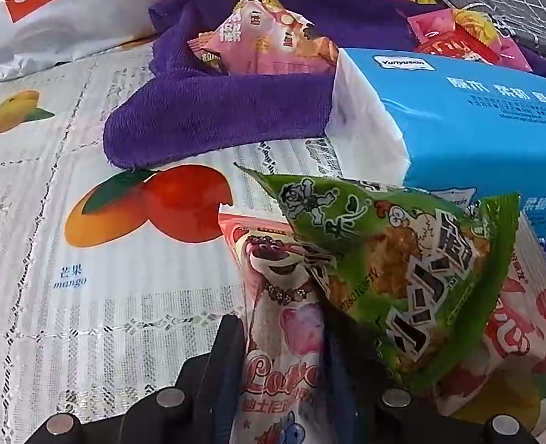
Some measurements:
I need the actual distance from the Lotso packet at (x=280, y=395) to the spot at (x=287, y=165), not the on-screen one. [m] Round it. 0.12
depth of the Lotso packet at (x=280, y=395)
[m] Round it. 0.09
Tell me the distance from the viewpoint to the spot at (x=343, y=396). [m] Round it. 0.08
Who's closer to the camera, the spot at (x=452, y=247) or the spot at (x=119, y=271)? spot at (x=452, y=247)
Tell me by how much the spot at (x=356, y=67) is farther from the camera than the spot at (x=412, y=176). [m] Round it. 0.03
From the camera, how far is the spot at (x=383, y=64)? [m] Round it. 0.15
